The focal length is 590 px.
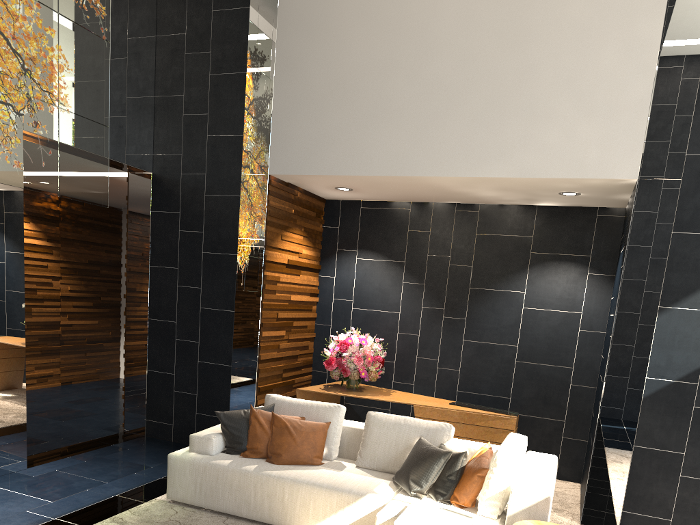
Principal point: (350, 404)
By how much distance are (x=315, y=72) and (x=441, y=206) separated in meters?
1.86

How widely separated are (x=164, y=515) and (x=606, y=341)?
4.11 m

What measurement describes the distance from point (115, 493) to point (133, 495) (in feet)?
0.51

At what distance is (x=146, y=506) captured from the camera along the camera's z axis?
4.56 m

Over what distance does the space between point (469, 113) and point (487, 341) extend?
2.32 m

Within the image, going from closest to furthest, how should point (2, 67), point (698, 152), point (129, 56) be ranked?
1. point (2, 67)
2. point (698, 152)
3. point (129, 56)

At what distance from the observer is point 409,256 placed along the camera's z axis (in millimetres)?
6531

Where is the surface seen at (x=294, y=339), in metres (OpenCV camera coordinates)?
(-0.62, -0.73, 6.62)

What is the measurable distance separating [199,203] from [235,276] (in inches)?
32.7

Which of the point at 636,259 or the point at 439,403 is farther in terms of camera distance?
the point at 439,403

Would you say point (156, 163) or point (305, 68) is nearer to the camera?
point (305, 68)

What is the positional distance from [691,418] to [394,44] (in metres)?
3.93

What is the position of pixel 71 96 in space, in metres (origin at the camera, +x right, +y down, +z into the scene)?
(-1.88, -2.07, 3.97)

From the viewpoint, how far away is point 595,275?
5876 mm

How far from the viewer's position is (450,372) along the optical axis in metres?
6.55

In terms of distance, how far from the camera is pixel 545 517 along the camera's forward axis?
3.58 m

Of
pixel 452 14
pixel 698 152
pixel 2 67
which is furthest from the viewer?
pixel 452 14

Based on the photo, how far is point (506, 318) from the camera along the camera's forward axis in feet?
20.5

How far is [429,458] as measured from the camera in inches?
160

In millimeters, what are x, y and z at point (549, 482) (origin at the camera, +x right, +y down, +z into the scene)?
(1272, 502, 3750)

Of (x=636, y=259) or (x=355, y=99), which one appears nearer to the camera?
(x=636, y=259)

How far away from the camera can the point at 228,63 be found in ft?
18.4

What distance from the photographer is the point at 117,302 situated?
988 cm
